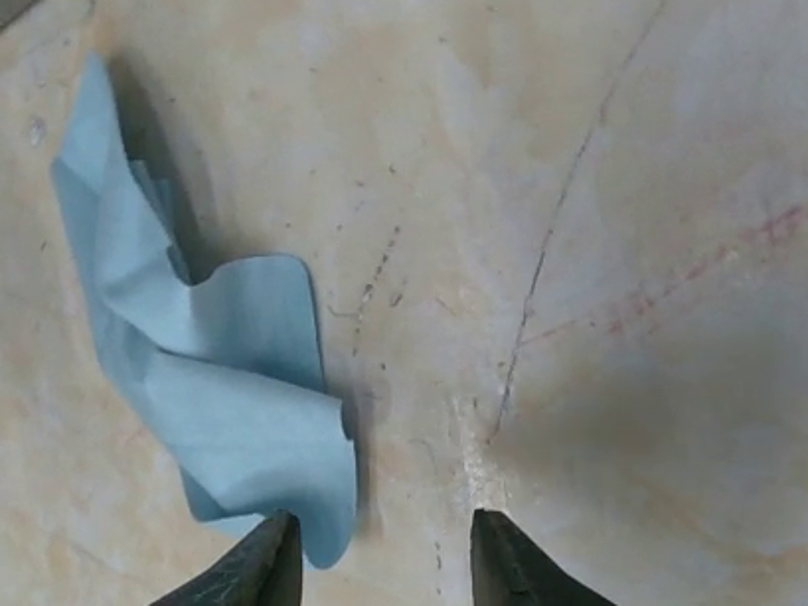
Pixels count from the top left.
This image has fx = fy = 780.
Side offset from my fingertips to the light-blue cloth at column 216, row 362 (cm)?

left 4.3

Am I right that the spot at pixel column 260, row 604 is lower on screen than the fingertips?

yes

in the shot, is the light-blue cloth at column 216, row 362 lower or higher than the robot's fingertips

higher

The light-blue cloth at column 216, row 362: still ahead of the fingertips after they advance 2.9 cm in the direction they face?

yes

